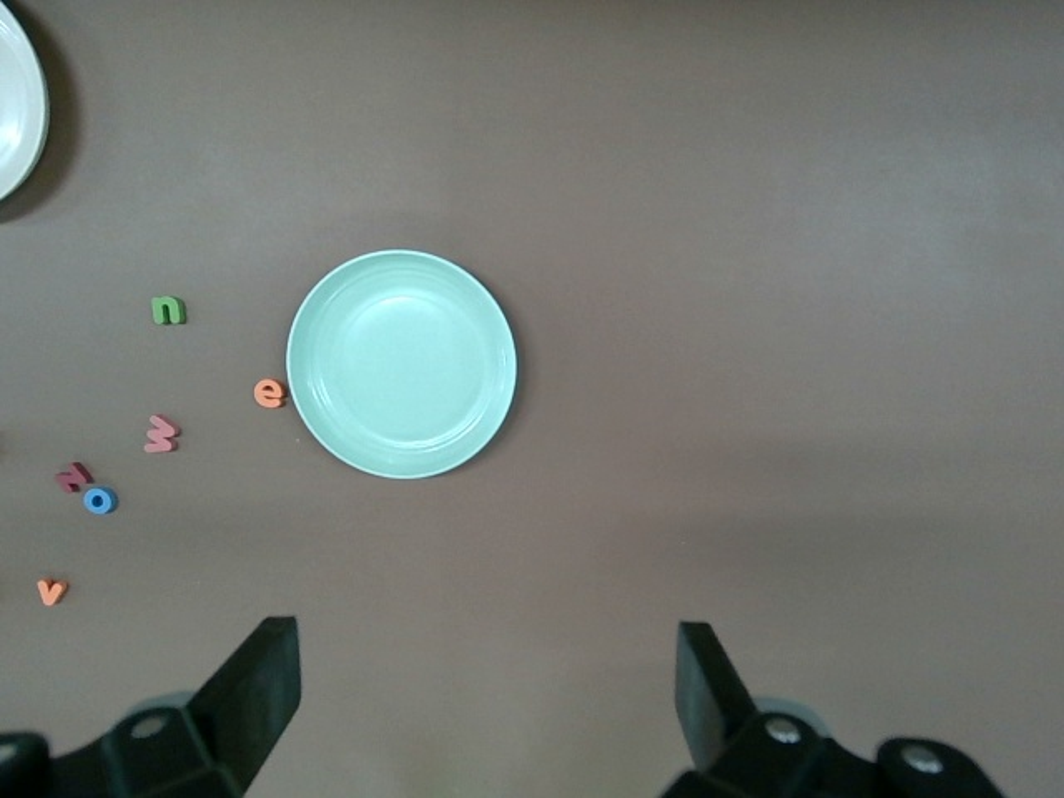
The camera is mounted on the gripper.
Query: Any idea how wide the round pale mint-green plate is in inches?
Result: Approx. 8 inches
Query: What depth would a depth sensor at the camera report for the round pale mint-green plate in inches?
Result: Approx. 23 inches
